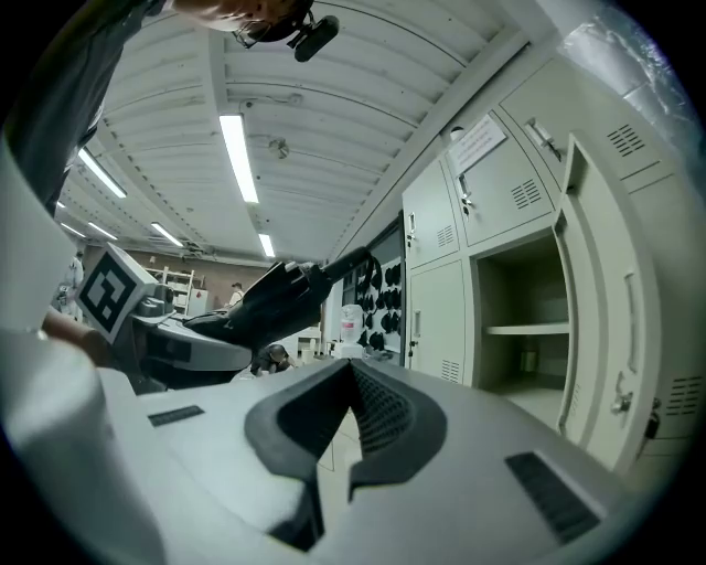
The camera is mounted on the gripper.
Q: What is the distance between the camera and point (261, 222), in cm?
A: 288.4 cm.
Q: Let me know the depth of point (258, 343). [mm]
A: 165 mm.
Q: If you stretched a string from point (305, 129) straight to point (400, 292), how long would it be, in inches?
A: 81.0 in.
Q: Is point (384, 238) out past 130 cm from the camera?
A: Yep.
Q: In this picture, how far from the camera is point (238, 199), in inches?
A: 82.6 in.
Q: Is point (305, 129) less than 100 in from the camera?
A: Yep.
